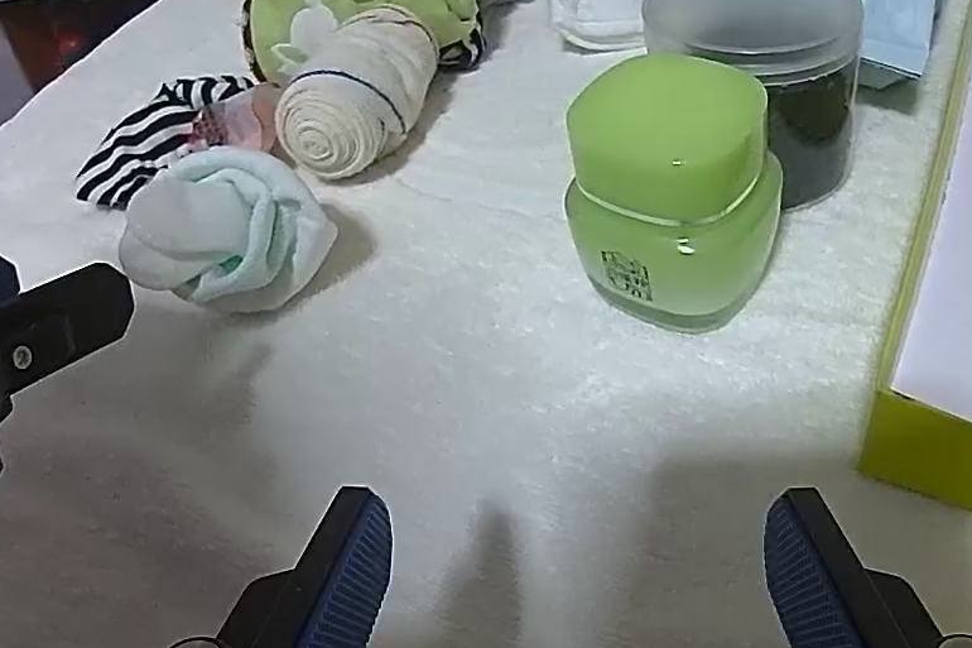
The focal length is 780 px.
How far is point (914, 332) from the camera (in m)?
0.20
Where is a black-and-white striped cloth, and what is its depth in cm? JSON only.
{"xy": [142, 138], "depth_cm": 29.6}
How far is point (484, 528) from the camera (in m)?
0.18
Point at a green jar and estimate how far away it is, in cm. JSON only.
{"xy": [678, 207], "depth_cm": 18.2}
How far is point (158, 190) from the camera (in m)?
0.21
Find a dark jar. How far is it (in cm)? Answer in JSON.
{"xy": [766, 56], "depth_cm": 20.2}
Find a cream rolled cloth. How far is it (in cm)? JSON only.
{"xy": [356, 94], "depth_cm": 25.7}
